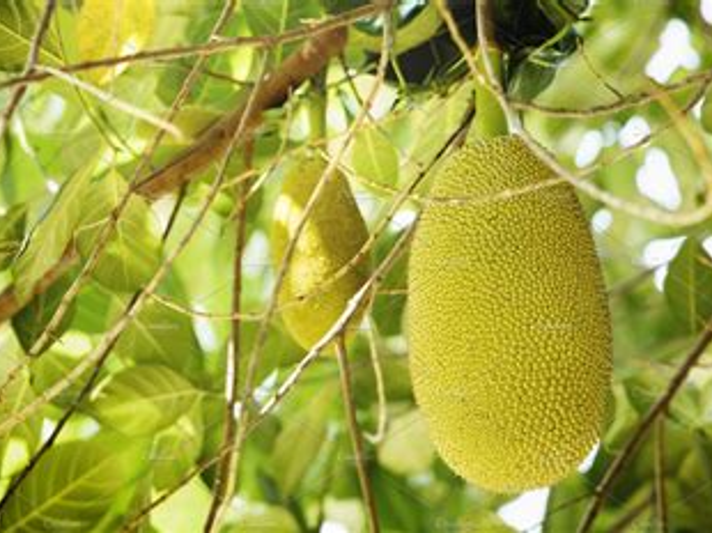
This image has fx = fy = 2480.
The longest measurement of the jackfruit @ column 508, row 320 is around 0.35 metres.
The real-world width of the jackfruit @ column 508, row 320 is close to 0.20 metres.
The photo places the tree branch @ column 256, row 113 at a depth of 2.90 metres.
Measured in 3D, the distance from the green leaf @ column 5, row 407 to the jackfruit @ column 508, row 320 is 0.71 metres.
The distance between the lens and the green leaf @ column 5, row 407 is 2.88 metres.
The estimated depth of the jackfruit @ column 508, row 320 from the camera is 2.44 metres.
